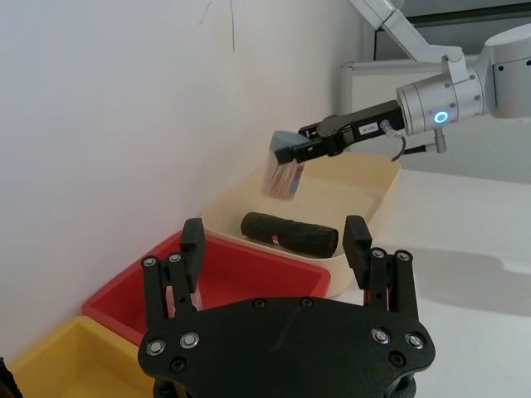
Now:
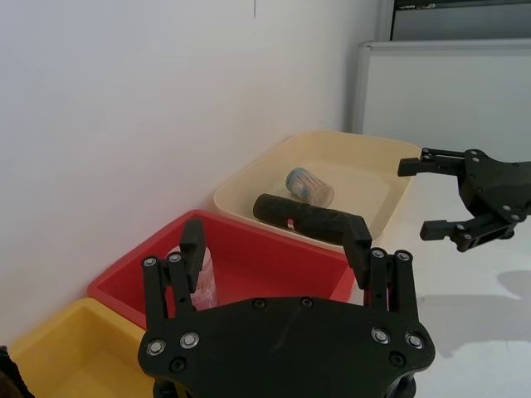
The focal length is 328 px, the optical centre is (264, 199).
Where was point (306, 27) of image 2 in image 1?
[287, 54]
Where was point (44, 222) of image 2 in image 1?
[40, 247]
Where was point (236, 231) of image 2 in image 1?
[222, 249]
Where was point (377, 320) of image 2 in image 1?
on the gripper
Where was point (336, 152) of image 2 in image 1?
[322, 169]
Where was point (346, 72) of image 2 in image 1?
[331, 91]
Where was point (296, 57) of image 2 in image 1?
[279, 82]
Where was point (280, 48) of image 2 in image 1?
[262, 75]
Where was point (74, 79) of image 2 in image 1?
[66, 118]
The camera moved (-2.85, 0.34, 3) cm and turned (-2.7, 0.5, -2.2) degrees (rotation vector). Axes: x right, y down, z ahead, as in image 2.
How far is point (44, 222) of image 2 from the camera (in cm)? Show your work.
Match in image 1: (40, 247)
Lens distortion: small
With the camera's turn undone = (40, 247) rotated by (2.7, -0.5, 2.2) degrees = (36, 223)
Shift in x = 36 − 44 = -8 px, too small to triangulate
Estimated depth ≈ 29.0 cm
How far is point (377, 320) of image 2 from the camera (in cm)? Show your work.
Match in image 1: it moves with the camera, so can't triangulate
Estimated depth ≈ 10.9 cm
